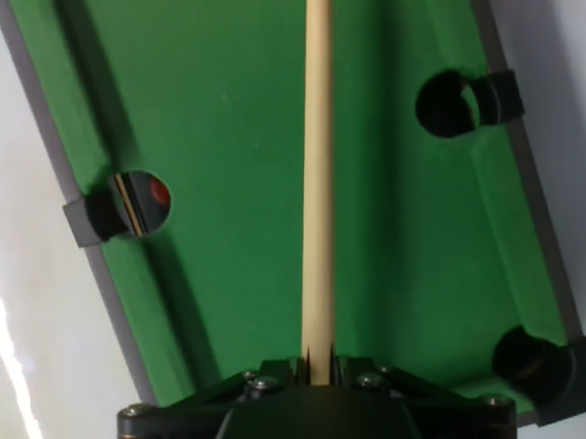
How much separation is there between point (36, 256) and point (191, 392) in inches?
5.76

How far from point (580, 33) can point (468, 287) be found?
177mm

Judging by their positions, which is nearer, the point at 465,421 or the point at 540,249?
the point at 465,421

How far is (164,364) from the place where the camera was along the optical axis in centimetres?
29.1

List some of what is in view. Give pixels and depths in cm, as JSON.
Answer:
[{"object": "cue", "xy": [318, 183], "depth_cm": 18.5}]

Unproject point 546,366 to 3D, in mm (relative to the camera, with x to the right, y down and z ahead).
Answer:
(137, 80, 293)

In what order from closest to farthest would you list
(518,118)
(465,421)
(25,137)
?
1. (465,421)
2. (518,118)
3. (25,137)

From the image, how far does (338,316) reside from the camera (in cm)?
29.9

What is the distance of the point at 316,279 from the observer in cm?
17.9

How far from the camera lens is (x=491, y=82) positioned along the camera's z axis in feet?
0.87

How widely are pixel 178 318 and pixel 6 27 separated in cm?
16.7

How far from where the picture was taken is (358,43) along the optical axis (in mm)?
281

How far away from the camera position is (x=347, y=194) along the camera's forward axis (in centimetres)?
29.2

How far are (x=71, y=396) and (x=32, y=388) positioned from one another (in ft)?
0.09

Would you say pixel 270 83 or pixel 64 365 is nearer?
pixel 270 83

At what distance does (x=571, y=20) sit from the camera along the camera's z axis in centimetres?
32.9

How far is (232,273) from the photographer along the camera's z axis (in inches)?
11.80

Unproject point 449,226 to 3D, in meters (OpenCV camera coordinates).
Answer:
(0.083, 0.004, 0.288)
